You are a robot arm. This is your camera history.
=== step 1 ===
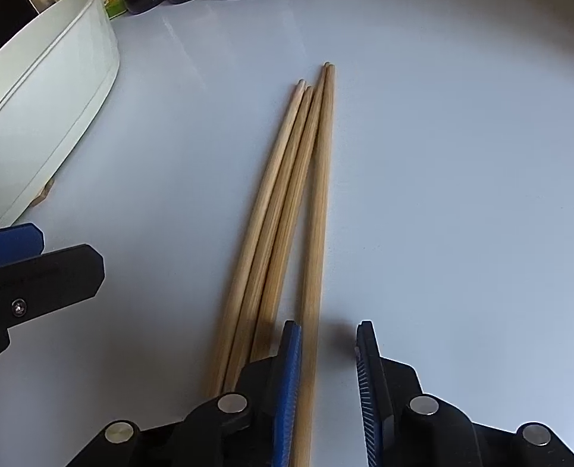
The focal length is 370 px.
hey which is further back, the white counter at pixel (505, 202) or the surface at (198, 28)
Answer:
The surface at (198, 28).
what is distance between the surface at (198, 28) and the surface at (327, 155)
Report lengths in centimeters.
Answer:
21.3 cm.
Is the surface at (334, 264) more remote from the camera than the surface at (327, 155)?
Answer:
Nope.
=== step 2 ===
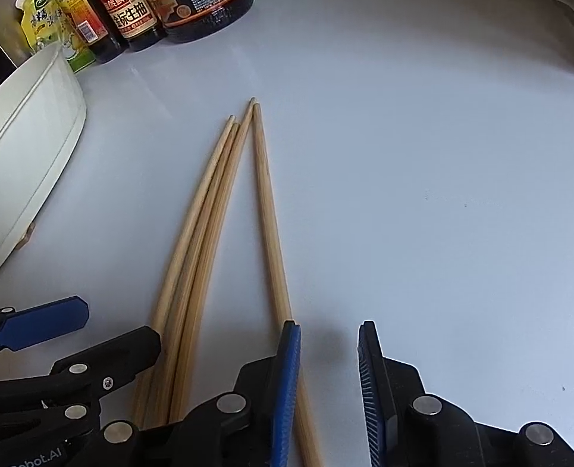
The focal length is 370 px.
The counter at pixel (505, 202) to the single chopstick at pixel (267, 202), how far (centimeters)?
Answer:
11.1 cm.
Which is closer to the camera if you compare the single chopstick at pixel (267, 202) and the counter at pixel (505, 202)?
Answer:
The counter.
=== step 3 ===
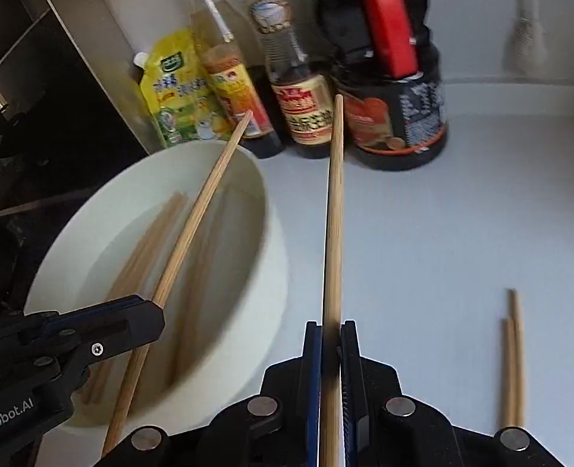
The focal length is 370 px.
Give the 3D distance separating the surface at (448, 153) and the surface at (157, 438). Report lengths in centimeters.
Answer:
35.0 cm.
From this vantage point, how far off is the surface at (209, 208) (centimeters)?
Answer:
36.5 cm.
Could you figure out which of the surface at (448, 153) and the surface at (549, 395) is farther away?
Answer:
The surface at (448, 153).
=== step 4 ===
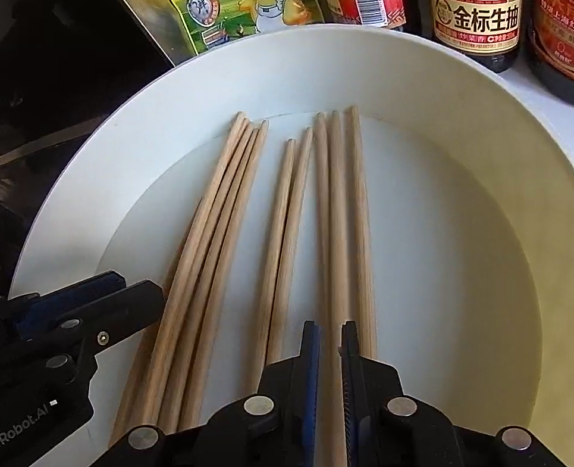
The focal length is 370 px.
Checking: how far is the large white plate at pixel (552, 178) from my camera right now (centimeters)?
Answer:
10.0 cm.
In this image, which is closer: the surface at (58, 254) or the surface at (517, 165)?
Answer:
The surface at (517, 165).
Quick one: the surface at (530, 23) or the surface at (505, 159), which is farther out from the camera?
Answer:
The surface at (530, 23).
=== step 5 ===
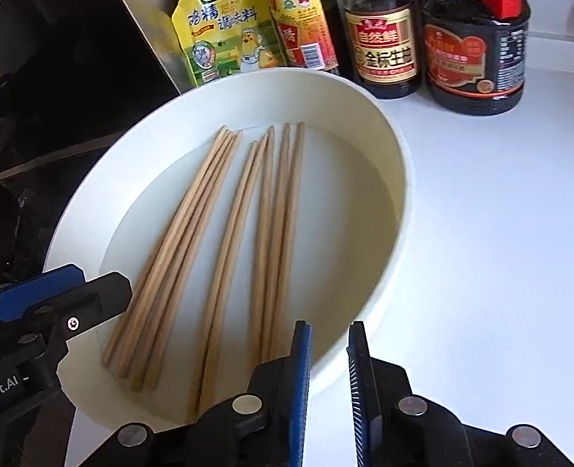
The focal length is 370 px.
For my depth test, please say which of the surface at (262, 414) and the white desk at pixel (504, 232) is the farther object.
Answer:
The white desk at pixel (504, 232).
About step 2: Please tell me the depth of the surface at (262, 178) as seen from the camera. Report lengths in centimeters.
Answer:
18.6 cm.
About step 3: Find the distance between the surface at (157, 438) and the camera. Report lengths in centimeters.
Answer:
6.7 cm.
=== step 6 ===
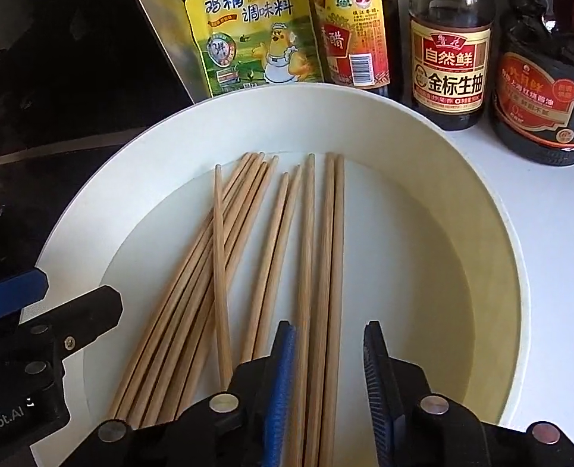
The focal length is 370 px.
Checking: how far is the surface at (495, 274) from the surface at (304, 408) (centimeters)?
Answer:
11.5 cm.
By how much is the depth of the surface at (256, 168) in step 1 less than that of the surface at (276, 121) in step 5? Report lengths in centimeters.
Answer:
14.8 cm.
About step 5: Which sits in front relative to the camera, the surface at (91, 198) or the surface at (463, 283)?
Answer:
The surface at (463, 283).
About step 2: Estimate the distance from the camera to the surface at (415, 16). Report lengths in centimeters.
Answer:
23.9 cm.
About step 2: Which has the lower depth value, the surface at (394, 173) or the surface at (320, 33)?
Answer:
The surface at (394, 173).
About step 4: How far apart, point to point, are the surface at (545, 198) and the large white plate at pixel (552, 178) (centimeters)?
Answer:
1.1 cm.
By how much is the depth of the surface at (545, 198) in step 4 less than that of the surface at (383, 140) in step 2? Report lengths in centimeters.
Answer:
7.1 cm.
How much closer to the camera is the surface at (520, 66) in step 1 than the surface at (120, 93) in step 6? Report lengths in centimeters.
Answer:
17.9 cm.
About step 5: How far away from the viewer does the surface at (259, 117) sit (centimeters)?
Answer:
32.8 cm.
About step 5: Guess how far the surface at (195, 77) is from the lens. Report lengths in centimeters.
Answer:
42.8 cm.
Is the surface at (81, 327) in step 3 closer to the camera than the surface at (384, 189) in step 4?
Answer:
Yep.
